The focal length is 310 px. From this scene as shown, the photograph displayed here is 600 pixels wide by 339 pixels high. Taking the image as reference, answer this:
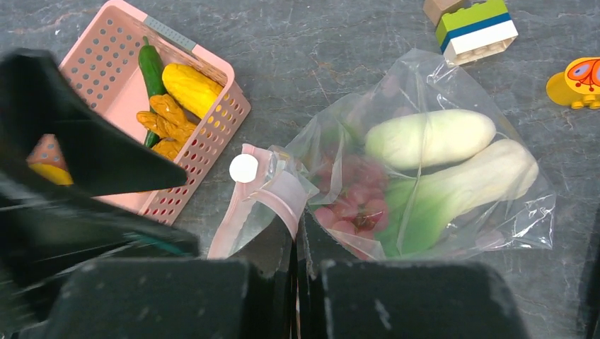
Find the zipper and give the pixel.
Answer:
(243, 169)

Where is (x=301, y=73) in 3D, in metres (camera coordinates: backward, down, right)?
(-0.391, -0.125, 0.003)

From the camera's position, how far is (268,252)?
0.274ft

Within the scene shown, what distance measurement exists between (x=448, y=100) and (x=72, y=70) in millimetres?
449

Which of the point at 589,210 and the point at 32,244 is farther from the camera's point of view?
the point at 589,210

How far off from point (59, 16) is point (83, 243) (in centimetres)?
53.1

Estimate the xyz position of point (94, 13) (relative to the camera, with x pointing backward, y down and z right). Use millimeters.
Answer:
(-476, -247, -321)

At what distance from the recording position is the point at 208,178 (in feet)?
1.282

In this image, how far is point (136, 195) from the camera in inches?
15.73

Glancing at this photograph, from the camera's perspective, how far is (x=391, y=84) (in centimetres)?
35.9

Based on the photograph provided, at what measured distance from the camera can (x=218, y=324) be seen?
0.030m

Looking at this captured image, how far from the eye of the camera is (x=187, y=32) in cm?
43.5

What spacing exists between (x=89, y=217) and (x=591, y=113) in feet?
1.473

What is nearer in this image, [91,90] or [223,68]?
[223,68]

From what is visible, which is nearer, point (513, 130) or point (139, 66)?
point (513, 130)

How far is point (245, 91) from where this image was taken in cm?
40.2

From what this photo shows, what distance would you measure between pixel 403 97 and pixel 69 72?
40.2 cm

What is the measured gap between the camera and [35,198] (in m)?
0.117
